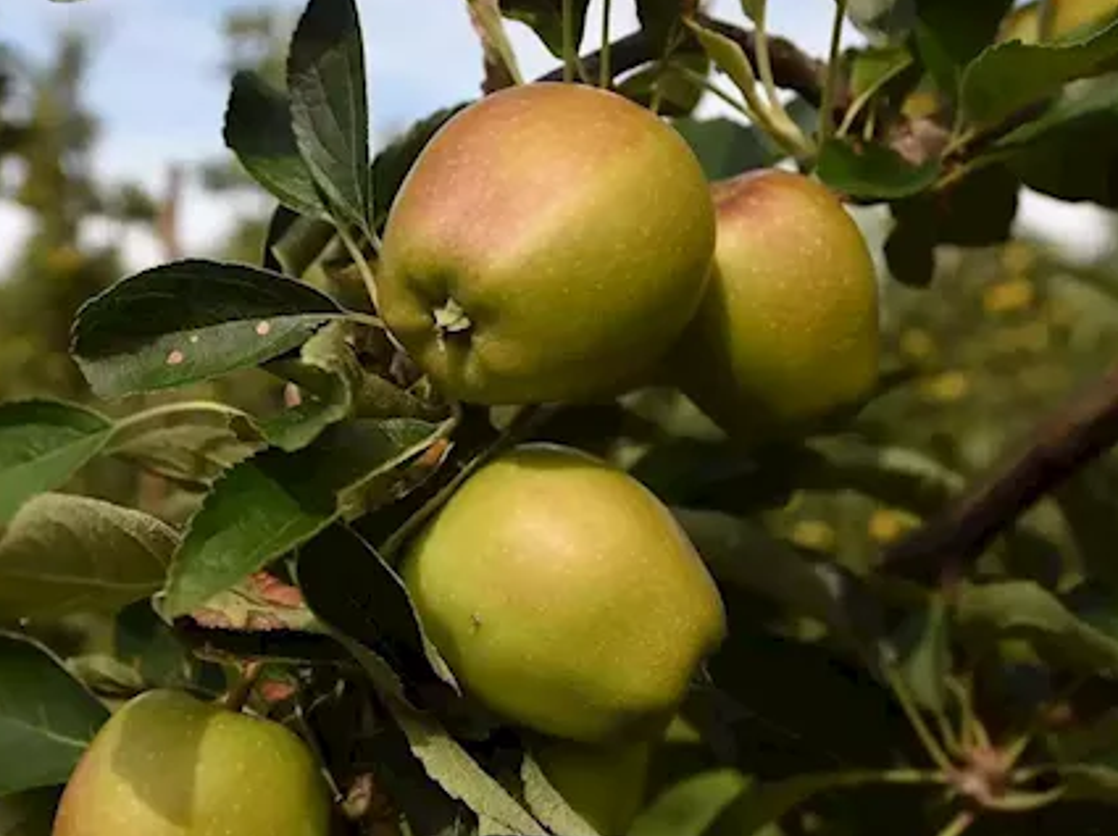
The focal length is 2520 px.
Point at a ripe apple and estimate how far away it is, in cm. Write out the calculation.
Location: (545, 248)
Opposite edges: (411, 353), (682, 140)
Size in the image = √((682 - 411)² + (353 - 140)²) = 345 px
Actual size ≈ 7.0 cm
Depth = focal length · actual size / size in the image = 2520 · 7.0 / 345 = 51.1 cm
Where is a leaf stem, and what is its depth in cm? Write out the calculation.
Location: (832, 74)
Opposite edges: (822, 145), (840, 1)
Size in the image = √((840 - 822)² + (145 - 1)²) = 145 px
Actual size ≈ 3.5 cm
Depth = focal length · actual size / size in the image = 2520 · 3.5 / 145 = 60.8 cm
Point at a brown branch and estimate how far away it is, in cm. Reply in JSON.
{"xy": [1087, 432], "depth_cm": 67.7}
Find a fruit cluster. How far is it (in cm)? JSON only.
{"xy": [522, 534], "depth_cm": 50.7}
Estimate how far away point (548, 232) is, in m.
0.511
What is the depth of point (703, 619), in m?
0.519
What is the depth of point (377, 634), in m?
0.512
